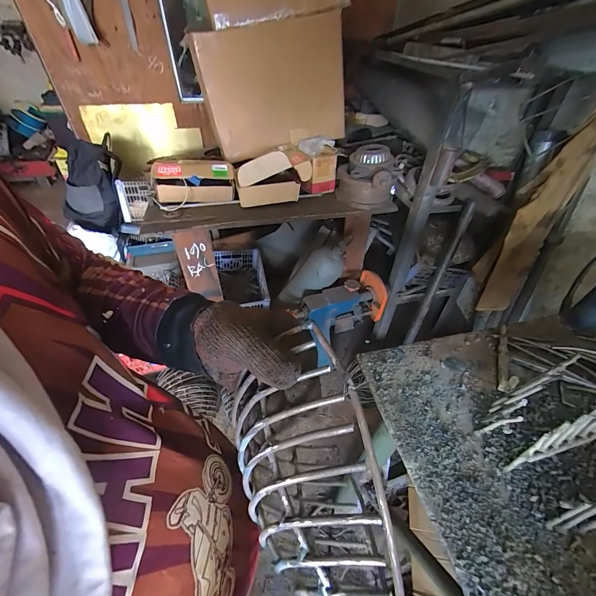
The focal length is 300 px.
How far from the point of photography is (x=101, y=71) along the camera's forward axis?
1.434m

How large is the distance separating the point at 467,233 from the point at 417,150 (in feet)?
1.416

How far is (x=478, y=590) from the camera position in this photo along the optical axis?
29.6 cm

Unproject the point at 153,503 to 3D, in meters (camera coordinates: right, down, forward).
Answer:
(-0.105, 0.149, 0.220)

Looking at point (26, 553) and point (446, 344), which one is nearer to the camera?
point (26, 553)

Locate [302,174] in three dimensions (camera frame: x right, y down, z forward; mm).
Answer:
(17, -431, 1053)

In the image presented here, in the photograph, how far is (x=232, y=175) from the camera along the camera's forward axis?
105.4cm

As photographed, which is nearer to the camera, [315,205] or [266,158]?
[266,158]

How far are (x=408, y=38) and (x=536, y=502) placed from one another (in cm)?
140.1

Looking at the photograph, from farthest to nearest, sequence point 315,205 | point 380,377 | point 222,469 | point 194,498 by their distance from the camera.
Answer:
point 315,205 → point 380,377 → point 222,469 → point 194,498

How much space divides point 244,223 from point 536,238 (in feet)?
3.031

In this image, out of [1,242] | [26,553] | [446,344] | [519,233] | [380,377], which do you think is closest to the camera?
[26,553]

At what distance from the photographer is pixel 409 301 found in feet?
4.569

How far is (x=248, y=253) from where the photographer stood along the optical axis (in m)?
1.706

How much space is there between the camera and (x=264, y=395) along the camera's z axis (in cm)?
23.5

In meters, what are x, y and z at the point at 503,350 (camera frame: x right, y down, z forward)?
(0.338, 0.087, 0.497)

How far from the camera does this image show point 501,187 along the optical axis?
1123 millimetres

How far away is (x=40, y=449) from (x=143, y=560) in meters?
0.119

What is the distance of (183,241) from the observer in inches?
40.98

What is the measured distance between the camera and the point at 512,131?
113.0 centimetres

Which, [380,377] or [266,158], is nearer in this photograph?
[380,377]

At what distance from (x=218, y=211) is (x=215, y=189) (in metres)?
0.075

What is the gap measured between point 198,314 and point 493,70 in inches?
37.65
